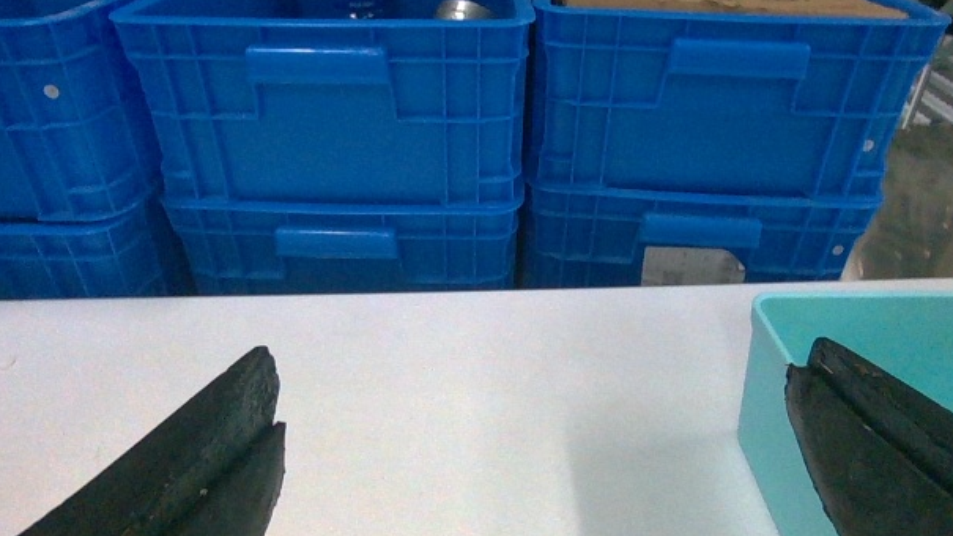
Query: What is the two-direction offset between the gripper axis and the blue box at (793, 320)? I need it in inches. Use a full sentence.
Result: Aligning the claw with the blue box at (793, 320) in the gripper's own frame takes 6.7 inches to the right and 6.8 inches down.
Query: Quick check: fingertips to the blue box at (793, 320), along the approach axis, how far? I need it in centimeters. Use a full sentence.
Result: Measured along the approach axis, the fingertips are short of the blue box at (793, 320) by 20.9 centimeters.
